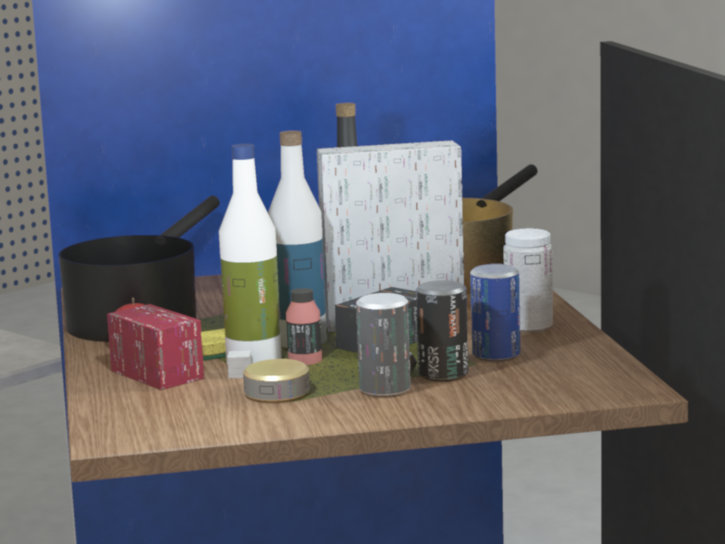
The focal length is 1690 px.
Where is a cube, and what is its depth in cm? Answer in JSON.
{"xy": [238, 363], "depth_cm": 225.7}
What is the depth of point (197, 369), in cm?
225.3
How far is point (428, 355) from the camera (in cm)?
220.8
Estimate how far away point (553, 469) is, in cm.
388.2
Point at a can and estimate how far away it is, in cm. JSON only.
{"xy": [495, 312], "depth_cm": 227.2}
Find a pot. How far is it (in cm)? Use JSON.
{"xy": [129, 281], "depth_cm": 242.9}
